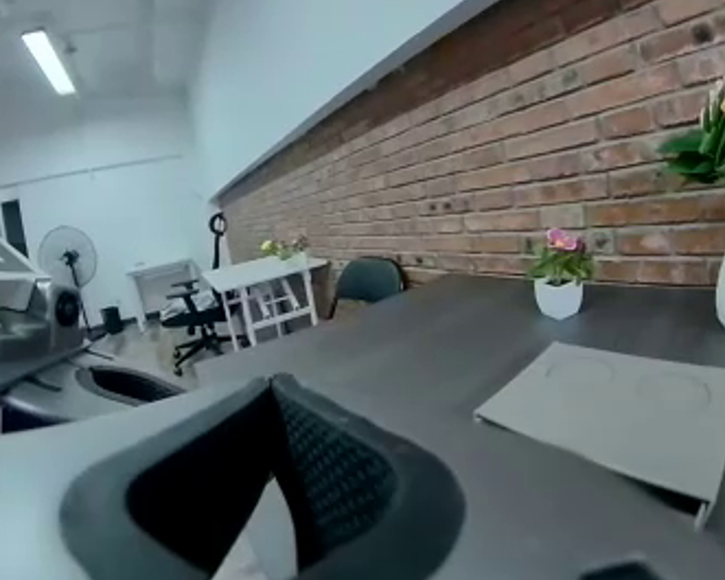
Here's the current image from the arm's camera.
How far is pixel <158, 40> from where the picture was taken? Around 218.9 centimetres.
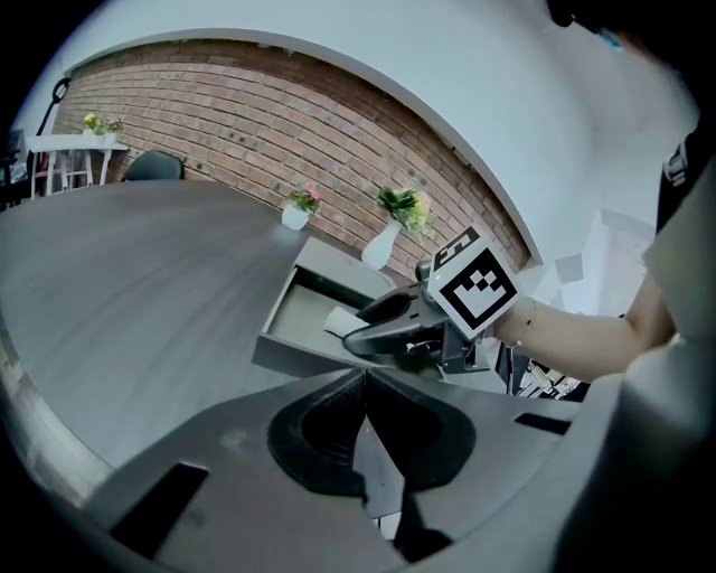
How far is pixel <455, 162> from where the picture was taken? Around 64.1 centimetres.
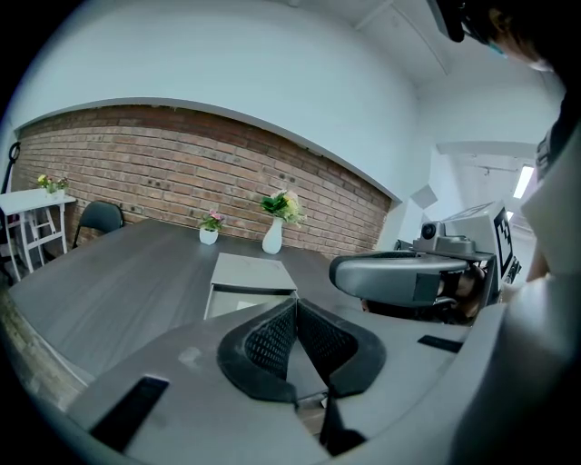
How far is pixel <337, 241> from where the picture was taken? Around 109.0 centimetres.
